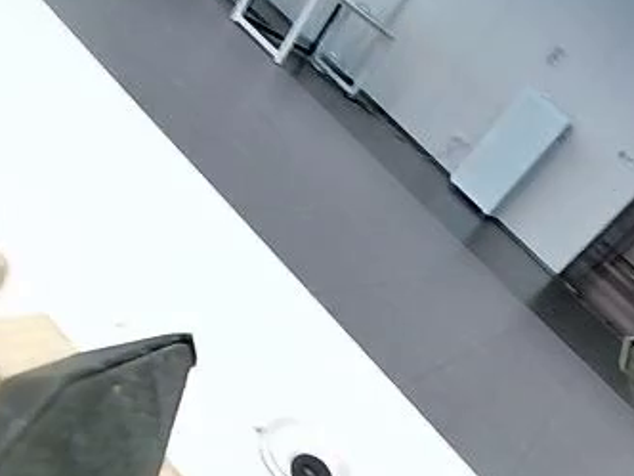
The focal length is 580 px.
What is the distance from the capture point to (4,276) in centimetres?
28.8

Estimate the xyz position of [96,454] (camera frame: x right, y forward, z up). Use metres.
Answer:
(-0.027, 0.074, -0.027)

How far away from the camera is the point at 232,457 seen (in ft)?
0.925

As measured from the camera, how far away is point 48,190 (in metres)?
0.378

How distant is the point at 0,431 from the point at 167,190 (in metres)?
0.409

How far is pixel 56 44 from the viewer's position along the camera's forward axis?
0.552 meters

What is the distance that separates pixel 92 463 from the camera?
0.074 meters

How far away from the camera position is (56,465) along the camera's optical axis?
6.7 centimetres

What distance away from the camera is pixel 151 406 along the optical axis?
0.089m

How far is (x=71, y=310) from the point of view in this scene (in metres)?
0.306

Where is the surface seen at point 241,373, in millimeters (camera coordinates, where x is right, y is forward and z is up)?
(-43, 335, -78)

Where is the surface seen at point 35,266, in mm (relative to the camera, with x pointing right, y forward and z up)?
(-138, 317, -16)

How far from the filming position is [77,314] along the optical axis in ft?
1.003
